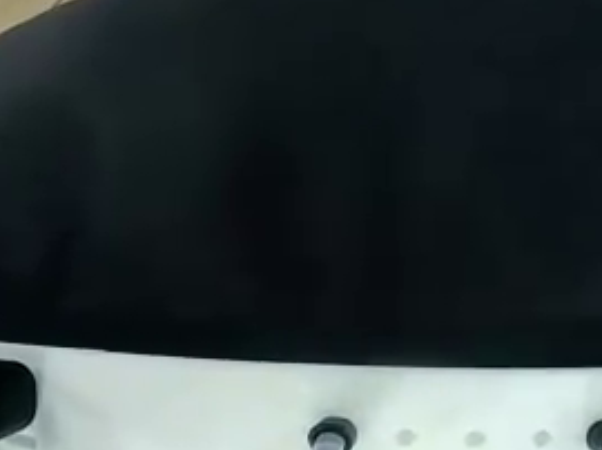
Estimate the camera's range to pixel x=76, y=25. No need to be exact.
8 inches
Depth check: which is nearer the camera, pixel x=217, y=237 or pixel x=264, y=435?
pixel x=264, y=435
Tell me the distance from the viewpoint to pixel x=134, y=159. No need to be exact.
7 inches
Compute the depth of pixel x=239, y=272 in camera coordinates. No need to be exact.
6 inches
